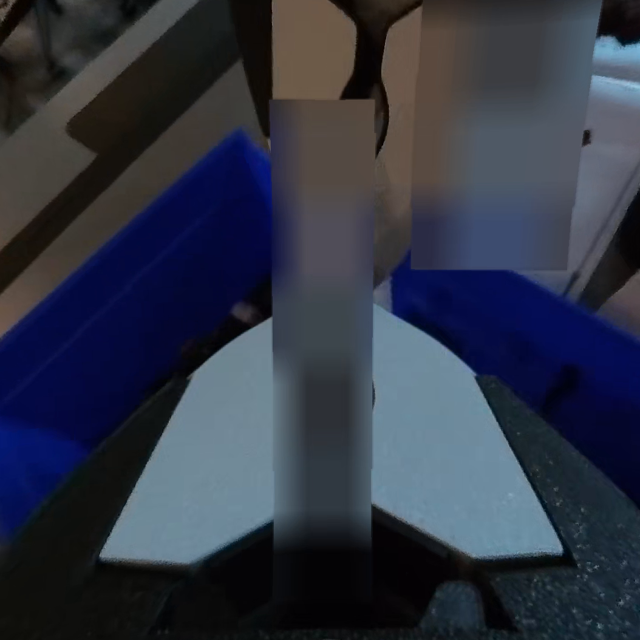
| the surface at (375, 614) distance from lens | 192 mm |
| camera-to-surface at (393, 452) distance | 79 mm |
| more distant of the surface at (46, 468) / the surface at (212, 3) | the surface at (212, 3) |
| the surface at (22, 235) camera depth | 470 mm |
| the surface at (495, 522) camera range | 67 mm |
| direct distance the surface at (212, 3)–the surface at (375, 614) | 616 mm |
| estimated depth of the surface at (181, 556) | 65 mm |
